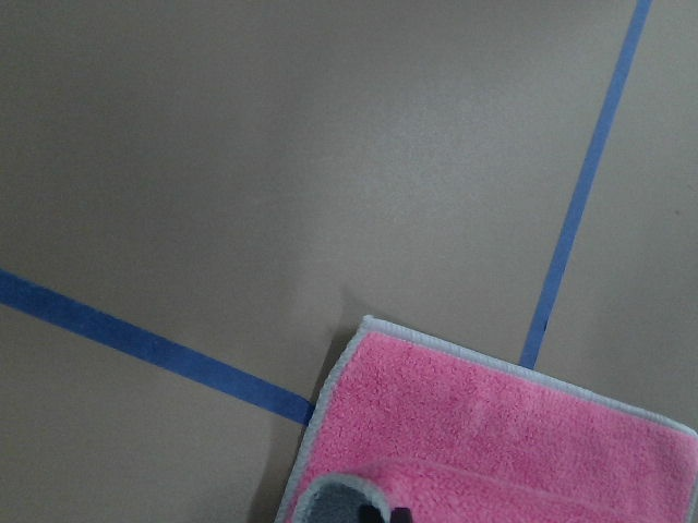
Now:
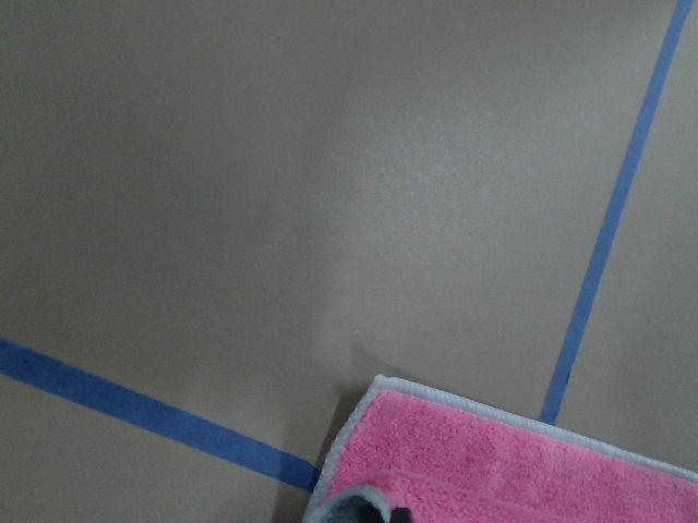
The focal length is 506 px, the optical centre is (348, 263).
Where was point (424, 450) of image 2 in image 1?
[411, 389]
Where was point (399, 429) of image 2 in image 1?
[387, 369]
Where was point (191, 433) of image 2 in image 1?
[194, 368]
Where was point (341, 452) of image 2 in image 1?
[334, 388]
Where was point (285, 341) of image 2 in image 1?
[279, 286]
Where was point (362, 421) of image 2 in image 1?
[353, 360]
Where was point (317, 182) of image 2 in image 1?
[307, 139]
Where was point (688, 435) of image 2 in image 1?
[661, 382]
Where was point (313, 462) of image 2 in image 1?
[308, 397]
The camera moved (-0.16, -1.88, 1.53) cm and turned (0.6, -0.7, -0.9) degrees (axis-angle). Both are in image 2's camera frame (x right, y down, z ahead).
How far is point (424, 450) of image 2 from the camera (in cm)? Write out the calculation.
Same point in image 1: (411, 389)
Lens distortion: small
With the camera's turn undone = (411, 389) rotated by (-0.6, 0.7, 0.9) degrees = (415, 396)
Parallax in y = 396 - 450 = -54 px
Pixels from centre = 396 - 263 = 133 px
Depth = (focal length * move down - pixels from centre * move ahead) / parallax = (506 * (-1.88) - 133 * 1.53) / (-54) = (-951.28 - 203.49) / (-54) = -1154.77 / (-54) = 21.4 cm
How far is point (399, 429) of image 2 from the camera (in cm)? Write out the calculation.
Same point in image 1: (387, 369)
Lens distortion: small
With the camera's turn undone = (387, 369) rotated by (-0.6, 0.7, 0.9) degrees = (392, 375)
Parallax in y = 375 - 429 = -54 px
Pixels from centre = 375 - 263 = 112 px
Depth = (focal length * move down - pixels from centre * move ahead) / parallax = (506 * (-1.88) - 112 * 1.53) / (-54) = (-951.28 - 171.36) / (-54) = -1122.64 / (-54) = 20.8 cm
